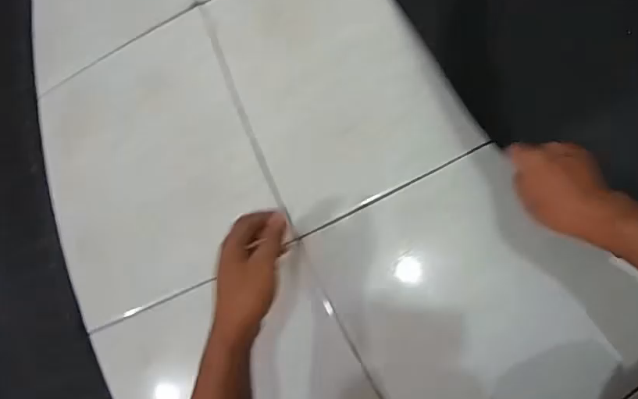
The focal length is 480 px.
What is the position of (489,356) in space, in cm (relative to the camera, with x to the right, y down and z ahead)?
(20.0, 20.0, 54.3)

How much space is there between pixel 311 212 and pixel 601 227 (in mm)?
358

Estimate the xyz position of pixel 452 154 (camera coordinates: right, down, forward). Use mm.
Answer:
(168, -55, 588)

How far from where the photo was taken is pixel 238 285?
0.444 m

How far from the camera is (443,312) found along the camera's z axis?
560 millimetres

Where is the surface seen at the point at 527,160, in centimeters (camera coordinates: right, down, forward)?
(19.6, -3.3, 42.2)

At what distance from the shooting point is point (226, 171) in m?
0.639

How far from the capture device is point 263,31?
66.7 cm

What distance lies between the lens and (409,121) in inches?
23.88

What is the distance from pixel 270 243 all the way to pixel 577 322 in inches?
15.22

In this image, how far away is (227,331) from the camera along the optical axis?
1.393ft

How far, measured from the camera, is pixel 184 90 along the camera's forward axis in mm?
675

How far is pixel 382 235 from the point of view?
592 millimetres

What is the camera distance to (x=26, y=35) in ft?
2.547

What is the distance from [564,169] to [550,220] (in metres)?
0.048
